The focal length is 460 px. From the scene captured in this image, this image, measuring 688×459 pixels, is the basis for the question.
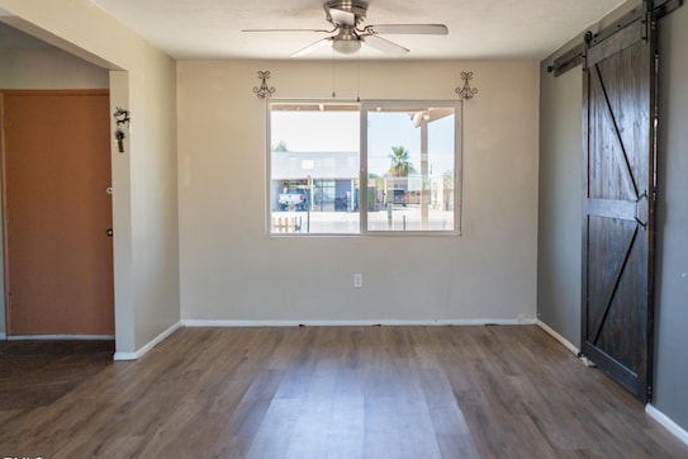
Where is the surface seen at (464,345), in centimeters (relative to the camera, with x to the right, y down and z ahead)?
(104, 100, 395)

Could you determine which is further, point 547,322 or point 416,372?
point 547,322

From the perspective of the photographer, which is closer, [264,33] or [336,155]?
[264,33]

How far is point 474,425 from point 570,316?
1.71 meters

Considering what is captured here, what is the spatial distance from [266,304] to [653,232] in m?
3.33

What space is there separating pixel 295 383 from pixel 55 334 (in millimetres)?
2470

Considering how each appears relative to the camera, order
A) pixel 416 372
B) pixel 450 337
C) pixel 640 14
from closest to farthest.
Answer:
1. pixel 640 14
2. pixel 416 372
3. pixel 450 337

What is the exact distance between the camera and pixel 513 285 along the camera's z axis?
453cm

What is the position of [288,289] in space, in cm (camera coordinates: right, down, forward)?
(-55, 59, 460)

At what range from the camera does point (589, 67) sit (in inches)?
131

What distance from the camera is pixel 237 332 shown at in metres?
4.41

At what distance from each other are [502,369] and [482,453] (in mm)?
1183

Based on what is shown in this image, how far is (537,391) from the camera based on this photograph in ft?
9.93

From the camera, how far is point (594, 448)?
2342mm

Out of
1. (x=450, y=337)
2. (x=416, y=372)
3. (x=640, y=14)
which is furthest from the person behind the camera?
(x=450, y=337)

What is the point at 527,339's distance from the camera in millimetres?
4101

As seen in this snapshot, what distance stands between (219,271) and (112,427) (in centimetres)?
208

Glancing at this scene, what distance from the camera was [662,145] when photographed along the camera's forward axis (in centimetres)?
255

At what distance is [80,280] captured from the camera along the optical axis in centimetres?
419

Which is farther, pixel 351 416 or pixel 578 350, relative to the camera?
pixel 578 350

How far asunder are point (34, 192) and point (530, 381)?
4363mm

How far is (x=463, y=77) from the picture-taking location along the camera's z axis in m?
4.40

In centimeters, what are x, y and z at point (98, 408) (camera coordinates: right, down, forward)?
(-149, 109, 288)
